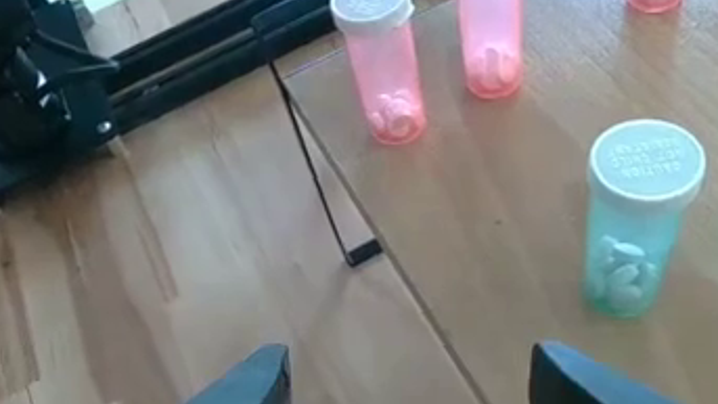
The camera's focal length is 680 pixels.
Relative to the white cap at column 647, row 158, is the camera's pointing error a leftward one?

yes

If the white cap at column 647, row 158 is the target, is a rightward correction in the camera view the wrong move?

no

